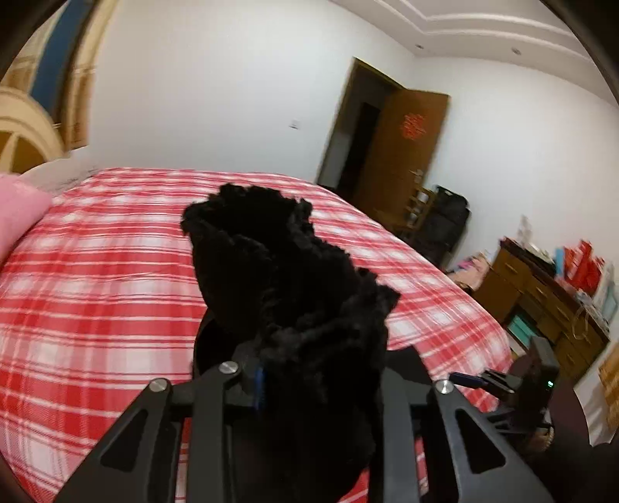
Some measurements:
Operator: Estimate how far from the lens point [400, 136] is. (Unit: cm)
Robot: Roughly 226.4 cm from the viewpoint.
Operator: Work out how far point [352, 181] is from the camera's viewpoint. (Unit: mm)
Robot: Roughly 3935 mm from the viewpoint.
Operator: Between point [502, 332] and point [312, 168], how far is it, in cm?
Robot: It comes to 223.4 cm.
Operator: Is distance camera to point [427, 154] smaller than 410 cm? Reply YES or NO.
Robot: YES.
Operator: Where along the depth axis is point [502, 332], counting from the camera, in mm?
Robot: About 529 mm from the camera.
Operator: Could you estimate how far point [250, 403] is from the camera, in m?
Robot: Its depth is about 0.067 m.
